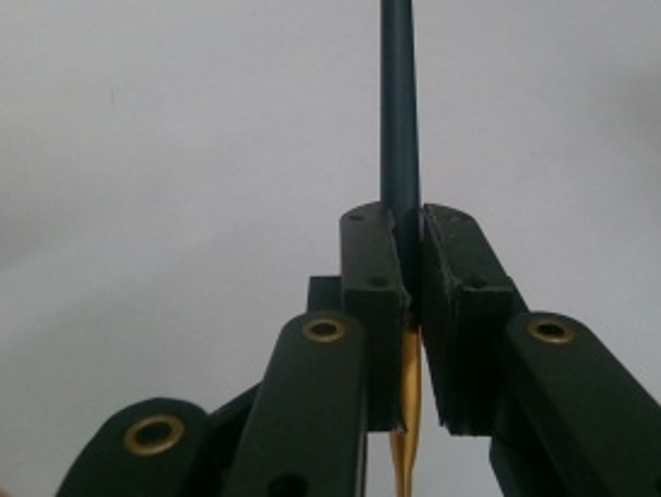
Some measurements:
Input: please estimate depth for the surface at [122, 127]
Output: About 20.8 cm
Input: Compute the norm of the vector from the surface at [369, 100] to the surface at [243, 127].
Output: About 6.8 cm
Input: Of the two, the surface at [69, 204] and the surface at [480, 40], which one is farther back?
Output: The surface at [480, 40]
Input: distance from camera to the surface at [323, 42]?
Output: About 27.5 cm
